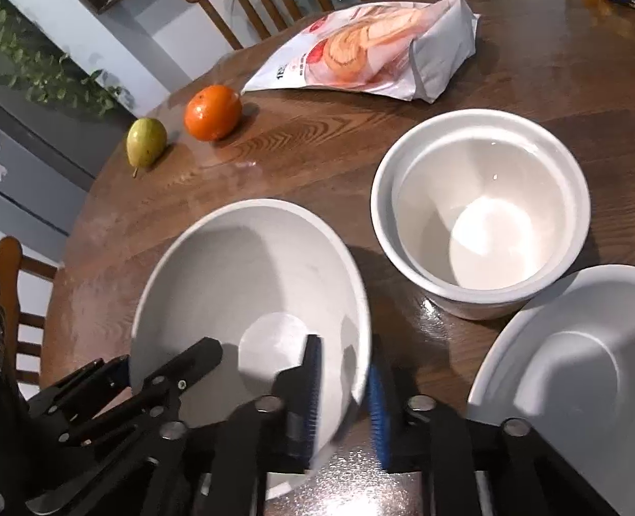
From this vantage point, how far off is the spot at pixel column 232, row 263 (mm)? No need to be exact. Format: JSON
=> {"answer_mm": 177}
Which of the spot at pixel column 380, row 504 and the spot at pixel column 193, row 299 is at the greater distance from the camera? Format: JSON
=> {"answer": "spot at pixel column 193, row 299"}
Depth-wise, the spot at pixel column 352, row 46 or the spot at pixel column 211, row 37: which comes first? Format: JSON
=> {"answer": "spot at pixel column 352, row 46"}
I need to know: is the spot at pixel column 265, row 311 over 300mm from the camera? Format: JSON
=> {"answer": false}
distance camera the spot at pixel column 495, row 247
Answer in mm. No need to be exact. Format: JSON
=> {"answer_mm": 141}
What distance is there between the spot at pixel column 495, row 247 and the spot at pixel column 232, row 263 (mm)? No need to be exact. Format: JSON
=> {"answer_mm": 144}
